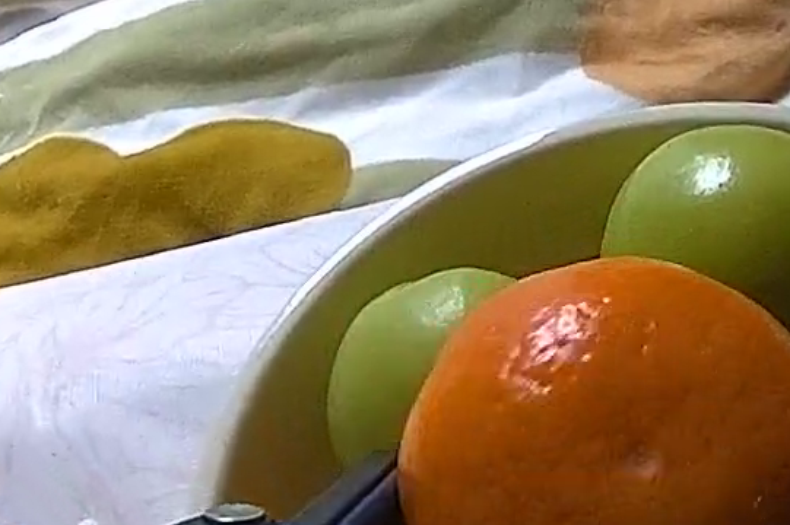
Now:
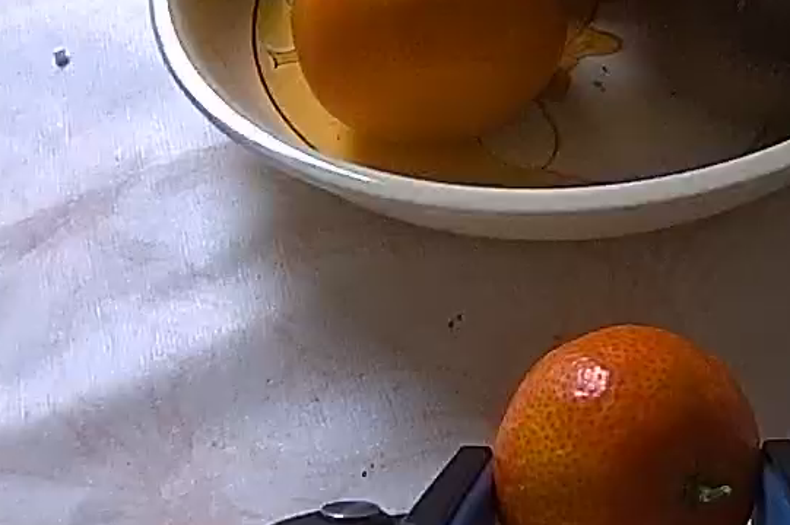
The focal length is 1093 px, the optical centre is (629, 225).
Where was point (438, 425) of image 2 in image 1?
out of view
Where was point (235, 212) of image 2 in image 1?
out of view
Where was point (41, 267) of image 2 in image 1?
out of view
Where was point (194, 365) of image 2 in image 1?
out of view
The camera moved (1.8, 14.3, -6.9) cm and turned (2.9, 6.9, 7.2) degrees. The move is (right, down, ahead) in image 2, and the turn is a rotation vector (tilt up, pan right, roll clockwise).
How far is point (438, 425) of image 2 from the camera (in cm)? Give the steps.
In image 1: out of view, so can't triangulate
Estimated depth ≈ 20.1 cm
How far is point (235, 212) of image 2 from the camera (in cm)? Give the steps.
In image 1: out of view, so can't triangulate
Estimated depth ≈ 23.4 cm
